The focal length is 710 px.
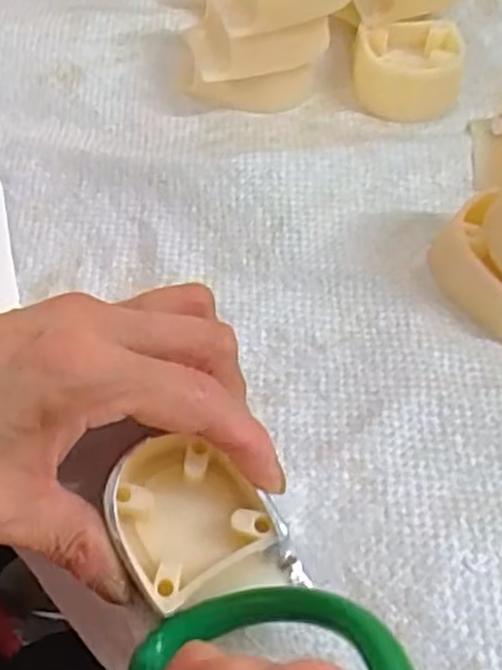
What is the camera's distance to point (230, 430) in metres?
0.201

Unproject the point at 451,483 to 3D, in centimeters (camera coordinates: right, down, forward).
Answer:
(6.5, 4.9, 24.0)

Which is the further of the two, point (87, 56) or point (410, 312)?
point (87, 56)

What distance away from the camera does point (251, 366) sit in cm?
26.3

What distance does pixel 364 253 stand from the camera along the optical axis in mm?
292

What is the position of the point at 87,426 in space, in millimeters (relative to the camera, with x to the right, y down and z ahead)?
(-46, 25, 194)

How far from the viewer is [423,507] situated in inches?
9.20

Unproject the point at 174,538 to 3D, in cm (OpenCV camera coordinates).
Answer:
(-2.4, 6.4, 21.9)

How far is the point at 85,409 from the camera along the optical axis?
19.0cm

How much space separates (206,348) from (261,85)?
16.8cm

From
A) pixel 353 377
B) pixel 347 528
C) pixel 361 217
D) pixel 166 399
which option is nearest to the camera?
pixel 166 399

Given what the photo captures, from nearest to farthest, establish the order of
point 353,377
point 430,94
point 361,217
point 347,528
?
point 347,528 → point 353,377 → point 361,217 → point 430,94

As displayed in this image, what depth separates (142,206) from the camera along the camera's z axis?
303mm

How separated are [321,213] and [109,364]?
0.464ft

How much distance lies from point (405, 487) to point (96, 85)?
0.237 meters

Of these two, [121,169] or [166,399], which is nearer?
[166,399]

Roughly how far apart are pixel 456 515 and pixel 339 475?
0.038 m

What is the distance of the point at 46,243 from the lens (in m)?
0.293

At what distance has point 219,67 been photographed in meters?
0.319

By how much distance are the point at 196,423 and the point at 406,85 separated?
211mm

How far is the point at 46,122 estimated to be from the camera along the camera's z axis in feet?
1.083

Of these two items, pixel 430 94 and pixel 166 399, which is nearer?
pixel 166 399

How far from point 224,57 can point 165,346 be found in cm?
16.7
